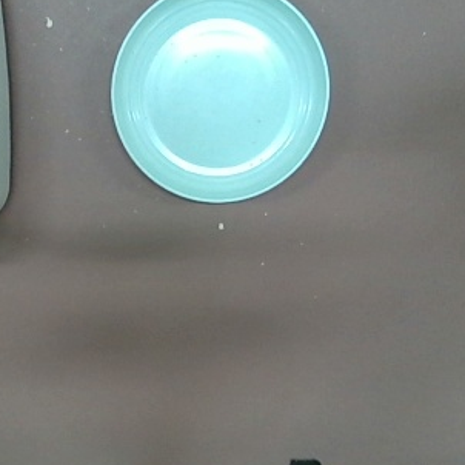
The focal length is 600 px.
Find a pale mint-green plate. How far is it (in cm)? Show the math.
Position in the image: (220, 90)
Edges: (111, 91), (328, 91)
Apparent span = 328 - 111 = 217 px
True span ~ 19.9 cm
Depth = focal length * true span / apparent span = 600 * 19.9 / 217 = 55.0 cm
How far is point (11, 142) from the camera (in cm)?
58.3
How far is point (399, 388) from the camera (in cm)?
64.4
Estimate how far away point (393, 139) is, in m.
0.577
